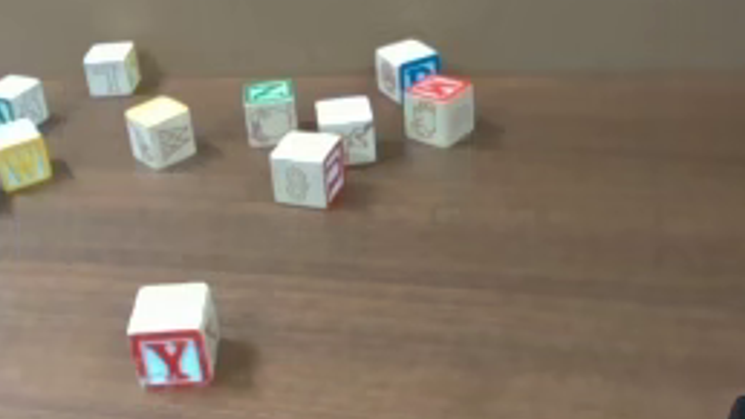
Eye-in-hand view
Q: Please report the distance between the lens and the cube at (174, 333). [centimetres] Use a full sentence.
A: The distance from the camera to the cube at (174, 333) is 37.5 cm.
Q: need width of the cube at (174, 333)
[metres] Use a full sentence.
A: Edge to edge, the cube at (174, 333) spans 0.035 m.
